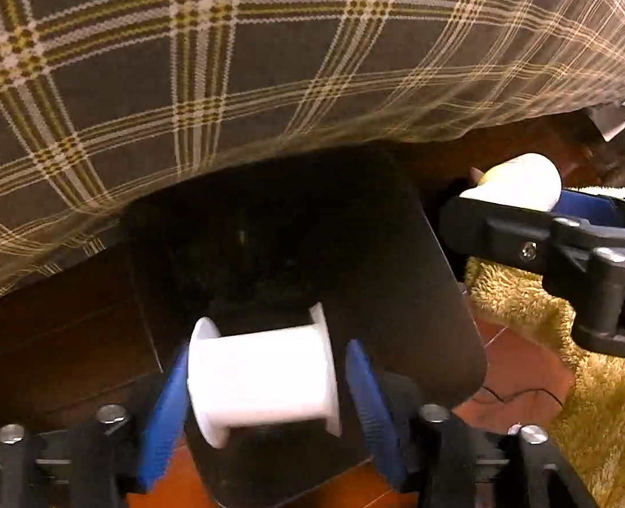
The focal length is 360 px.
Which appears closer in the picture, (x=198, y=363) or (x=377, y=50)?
(x=377, y=50)

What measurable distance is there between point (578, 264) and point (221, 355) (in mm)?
100

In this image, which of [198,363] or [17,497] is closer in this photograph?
[17,497]

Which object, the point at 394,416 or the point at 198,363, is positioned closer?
the point at 394,416

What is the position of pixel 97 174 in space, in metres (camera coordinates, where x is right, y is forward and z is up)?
(-0.052, 0.074, 0.020)

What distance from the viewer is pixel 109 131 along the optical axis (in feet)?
0.204

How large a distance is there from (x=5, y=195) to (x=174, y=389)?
0.068 metres

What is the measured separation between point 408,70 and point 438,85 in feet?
0.080

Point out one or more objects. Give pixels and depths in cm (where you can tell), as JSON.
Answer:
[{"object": "black bin", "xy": [389, 289]}, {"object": "empty white spool", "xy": [263, 384], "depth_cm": 9.0}, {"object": "bed", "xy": [188, 30], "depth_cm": 4.9}]

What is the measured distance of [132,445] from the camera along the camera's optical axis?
0.202 ft

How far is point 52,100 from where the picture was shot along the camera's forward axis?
4.7 centimetres

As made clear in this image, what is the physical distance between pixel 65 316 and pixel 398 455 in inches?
14.93

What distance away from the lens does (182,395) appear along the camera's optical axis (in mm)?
90

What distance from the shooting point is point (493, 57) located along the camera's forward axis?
0.102m

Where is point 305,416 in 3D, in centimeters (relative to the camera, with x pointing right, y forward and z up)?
(-0.1, 9.2, -4.5)

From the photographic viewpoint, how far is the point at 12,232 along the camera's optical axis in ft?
0.248

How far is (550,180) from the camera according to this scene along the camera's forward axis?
129 millimetres

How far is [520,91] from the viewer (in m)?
0.150
